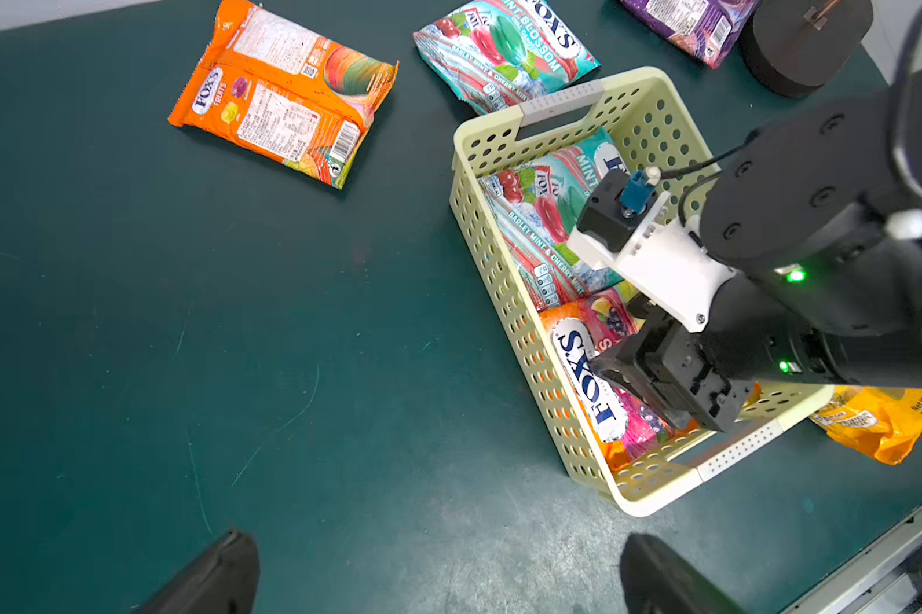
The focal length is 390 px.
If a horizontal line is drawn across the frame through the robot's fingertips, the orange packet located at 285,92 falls above it.
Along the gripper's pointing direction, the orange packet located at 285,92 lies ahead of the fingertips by 33.8 cm.
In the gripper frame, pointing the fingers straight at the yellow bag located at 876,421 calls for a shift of 37.3 cm to the right and 12.2 cm down.
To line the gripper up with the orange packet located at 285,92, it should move 13.7 cm to the left and 11.3 cm up.
